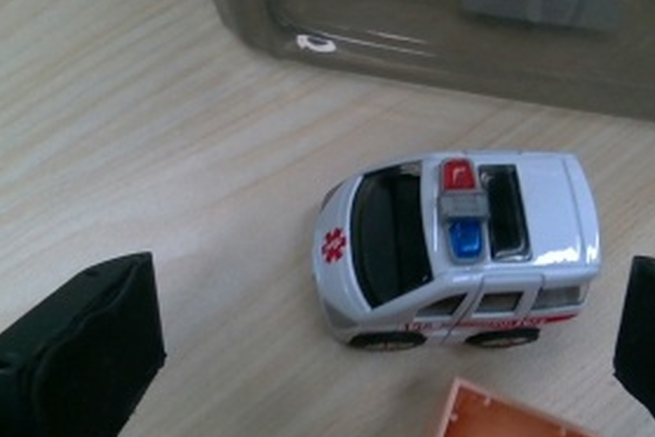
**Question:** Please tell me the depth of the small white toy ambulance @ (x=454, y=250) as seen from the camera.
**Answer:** 9.7 centimeters

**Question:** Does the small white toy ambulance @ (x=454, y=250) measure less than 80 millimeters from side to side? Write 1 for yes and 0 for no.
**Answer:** 1

